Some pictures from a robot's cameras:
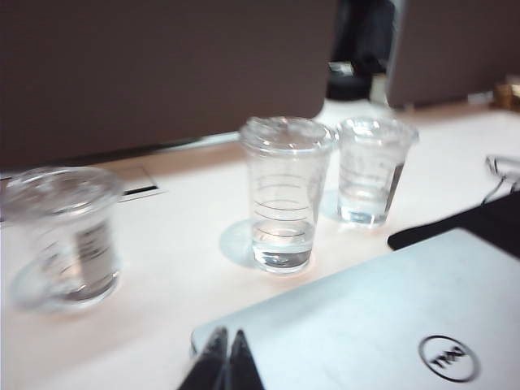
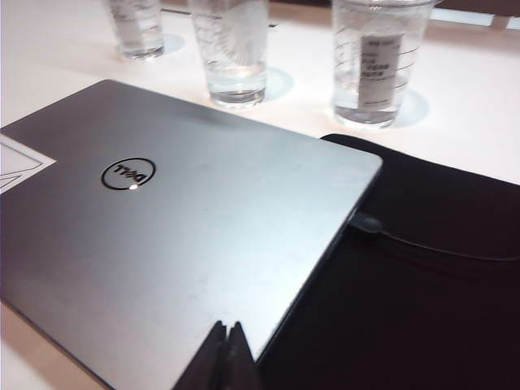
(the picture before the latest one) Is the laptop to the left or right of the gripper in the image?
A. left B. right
B. right
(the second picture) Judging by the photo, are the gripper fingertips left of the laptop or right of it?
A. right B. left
A. right
